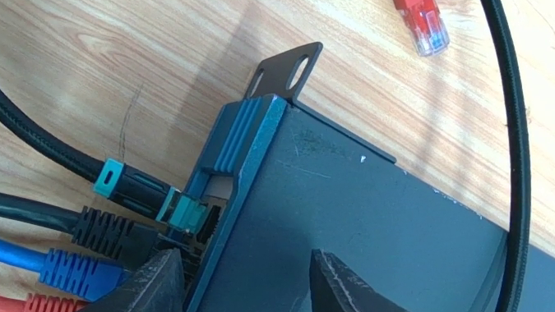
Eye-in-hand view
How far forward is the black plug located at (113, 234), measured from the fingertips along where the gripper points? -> About 0.005 metres.
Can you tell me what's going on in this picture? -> A dark box with a slotted metal bracket sits on a table with several cables at one end, and the tips of a gripper reach in from below.
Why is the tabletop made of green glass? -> It isn't; it has a light wood-grain look.
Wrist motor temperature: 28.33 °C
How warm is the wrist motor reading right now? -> The wrist motor is reading 28.33 °C.
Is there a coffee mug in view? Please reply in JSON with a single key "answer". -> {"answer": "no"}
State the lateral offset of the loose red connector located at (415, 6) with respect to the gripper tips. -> Right by 0.064 metres.
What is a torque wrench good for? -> It tightens a bolt or nut to a chosen amount of turning force.
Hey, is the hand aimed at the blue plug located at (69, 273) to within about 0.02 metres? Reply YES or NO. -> NO.
